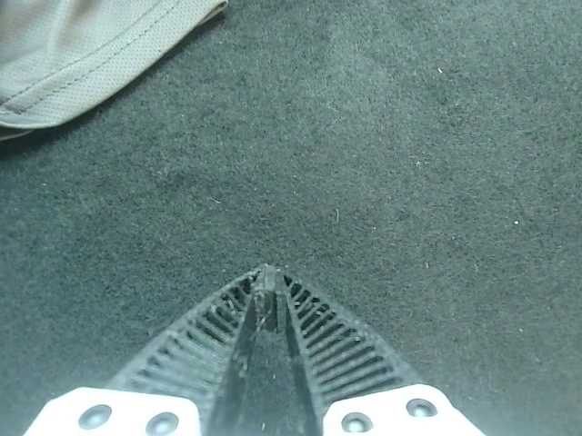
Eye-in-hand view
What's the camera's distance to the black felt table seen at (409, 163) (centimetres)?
It's about 15.2 centimetres away.
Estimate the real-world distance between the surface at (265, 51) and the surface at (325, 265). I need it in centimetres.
Approximately 8.4 centimetres.
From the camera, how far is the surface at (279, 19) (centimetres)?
16.0 centimetres from the camera.
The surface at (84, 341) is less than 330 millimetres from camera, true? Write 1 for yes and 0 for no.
1
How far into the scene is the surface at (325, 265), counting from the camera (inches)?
Somewhere near 5.8 inches.
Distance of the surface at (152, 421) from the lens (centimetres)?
Maybe 7.1 centimetres.
